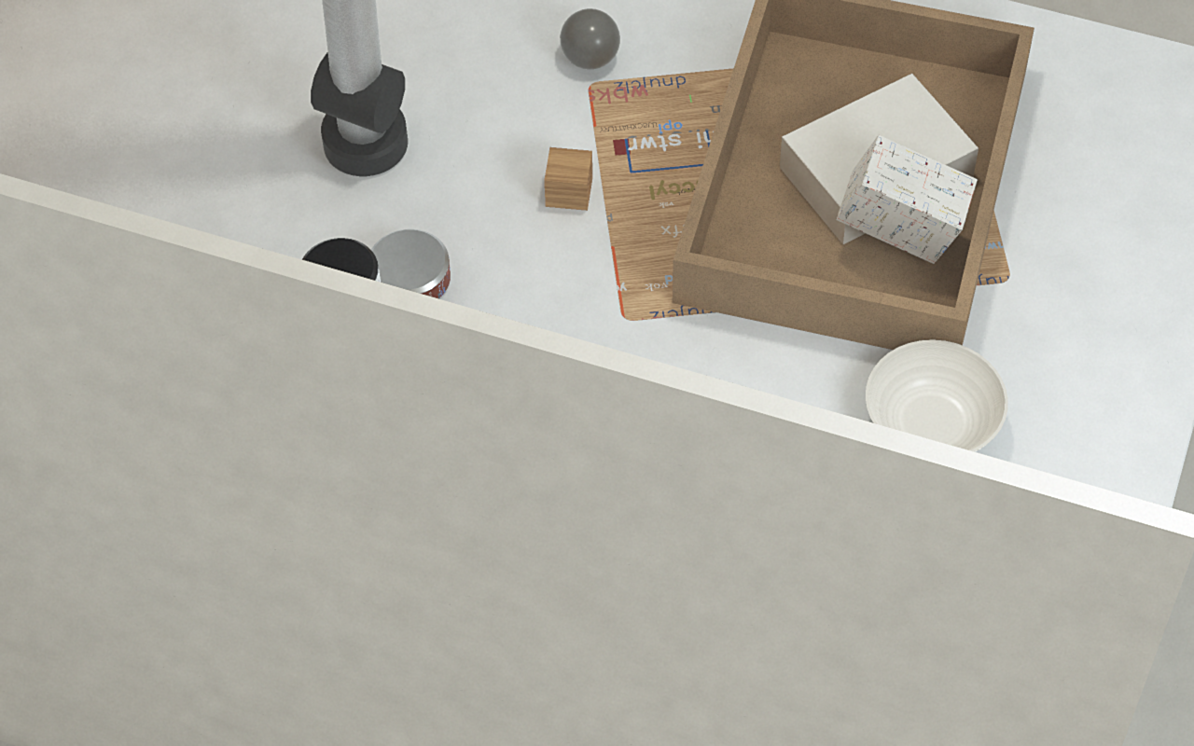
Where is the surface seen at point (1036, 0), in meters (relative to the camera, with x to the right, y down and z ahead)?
(0.702, -0.594, 3.992)

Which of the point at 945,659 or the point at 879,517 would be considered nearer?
the point at 879,517

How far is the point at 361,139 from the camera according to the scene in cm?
266.4

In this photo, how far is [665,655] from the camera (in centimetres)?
242.8

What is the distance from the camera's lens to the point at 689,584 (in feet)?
7.531

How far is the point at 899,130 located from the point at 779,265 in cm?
19.6

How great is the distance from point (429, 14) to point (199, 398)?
0.672 metres

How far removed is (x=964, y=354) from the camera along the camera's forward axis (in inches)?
98.63

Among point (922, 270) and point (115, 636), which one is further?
point (115, 636)

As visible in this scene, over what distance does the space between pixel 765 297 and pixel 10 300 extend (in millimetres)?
748

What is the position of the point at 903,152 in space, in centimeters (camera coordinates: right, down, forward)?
(31.1, -22.4, 254.2)

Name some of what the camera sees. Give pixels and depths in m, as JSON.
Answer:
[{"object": "bowl", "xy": [938, 393], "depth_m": 2.519}, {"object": "ball", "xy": [590, 38], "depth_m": 2.718}]

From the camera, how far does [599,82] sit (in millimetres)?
2759

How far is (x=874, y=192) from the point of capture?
251.5 cm

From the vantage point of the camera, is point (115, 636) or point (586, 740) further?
point (115, 636)

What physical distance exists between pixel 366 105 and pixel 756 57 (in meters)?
0.436

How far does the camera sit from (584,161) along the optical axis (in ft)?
8.662

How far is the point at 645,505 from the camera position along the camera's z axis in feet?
7.242
